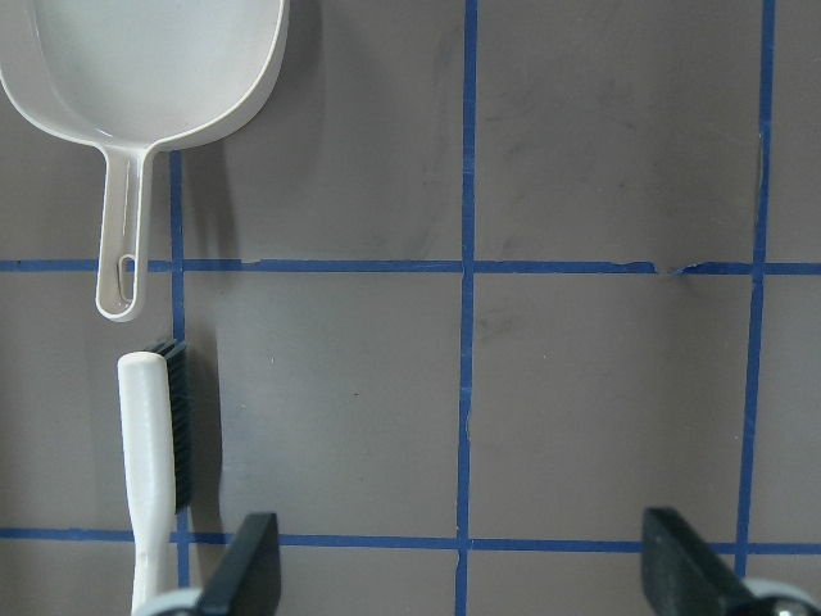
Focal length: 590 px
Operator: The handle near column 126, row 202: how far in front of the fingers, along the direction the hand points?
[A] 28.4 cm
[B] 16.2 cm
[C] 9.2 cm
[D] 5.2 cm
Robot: A
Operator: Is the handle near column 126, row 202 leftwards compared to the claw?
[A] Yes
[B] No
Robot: A
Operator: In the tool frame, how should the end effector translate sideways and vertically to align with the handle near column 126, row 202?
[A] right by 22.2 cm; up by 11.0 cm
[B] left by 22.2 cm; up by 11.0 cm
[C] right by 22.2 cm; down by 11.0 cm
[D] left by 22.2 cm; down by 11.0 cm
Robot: B
